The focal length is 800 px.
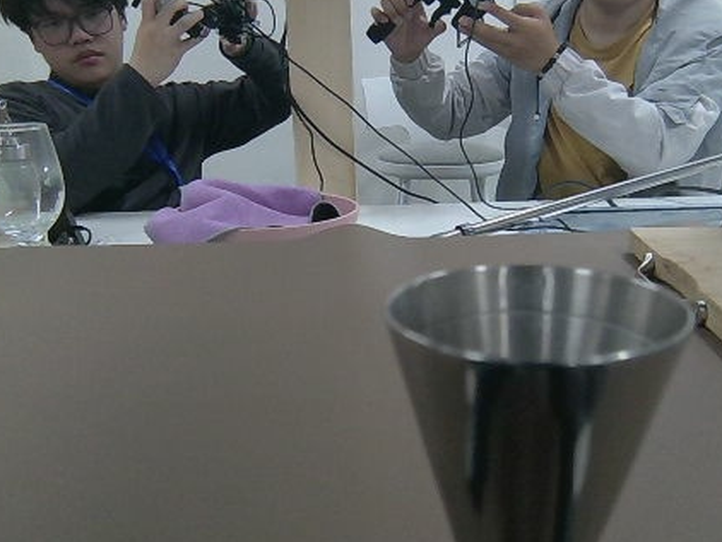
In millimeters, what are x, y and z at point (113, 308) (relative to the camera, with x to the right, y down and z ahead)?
(-157, 24, 511)

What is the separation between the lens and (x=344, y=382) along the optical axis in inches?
15.14

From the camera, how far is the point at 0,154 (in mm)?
741

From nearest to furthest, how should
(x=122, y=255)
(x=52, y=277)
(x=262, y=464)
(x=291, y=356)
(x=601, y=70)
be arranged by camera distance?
(x=262, y=464) < (x=291, y=356) < (x=52, y=277) < (x=122, y=255) < (x=601, y=70)

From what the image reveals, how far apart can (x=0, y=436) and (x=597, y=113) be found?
3.708 ft

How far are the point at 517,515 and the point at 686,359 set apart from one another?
1.036ft

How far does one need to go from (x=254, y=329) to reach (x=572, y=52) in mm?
999

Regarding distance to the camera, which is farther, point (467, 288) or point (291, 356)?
point (291, 356)

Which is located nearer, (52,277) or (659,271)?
(659,271)

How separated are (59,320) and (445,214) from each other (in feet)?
2.780

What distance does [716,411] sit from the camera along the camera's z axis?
33.9 cm

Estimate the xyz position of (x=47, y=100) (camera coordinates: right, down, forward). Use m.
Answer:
(-0.537, -0.292, 1.403)

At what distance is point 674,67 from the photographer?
131.4 centimetres

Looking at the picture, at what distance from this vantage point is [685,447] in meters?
0.311

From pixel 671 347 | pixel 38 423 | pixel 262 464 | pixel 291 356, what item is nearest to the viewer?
pixel 671 347

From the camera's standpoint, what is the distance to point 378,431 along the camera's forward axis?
33.3cm

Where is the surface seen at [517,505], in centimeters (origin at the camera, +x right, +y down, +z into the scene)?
(2.3, 3.4, 11.4)

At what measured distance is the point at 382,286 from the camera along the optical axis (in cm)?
53.6

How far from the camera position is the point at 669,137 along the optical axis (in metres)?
1.290

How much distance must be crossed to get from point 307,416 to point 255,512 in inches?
3.03

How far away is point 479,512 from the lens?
11.9 centimetres

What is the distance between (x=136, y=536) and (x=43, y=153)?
22.40 inches

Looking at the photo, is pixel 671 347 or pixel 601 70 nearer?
pixel 671 347
